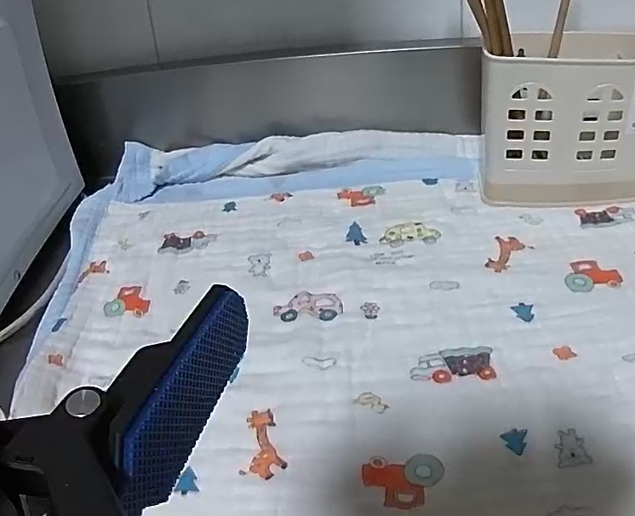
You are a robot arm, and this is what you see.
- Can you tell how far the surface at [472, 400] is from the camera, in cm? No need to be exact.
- approx. 31cm
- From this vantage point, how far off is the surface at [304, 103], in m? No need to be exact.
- approx. 0.52m
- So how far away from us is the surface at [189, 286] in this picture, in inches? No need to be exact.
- approx. 17in
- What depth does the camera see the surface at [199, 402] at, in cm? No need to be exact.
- approx. 10cm
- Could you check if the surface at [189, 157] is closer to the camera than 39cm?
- no
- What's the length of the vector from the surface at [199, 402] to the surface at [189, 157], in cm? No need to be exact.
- approx. 48cm
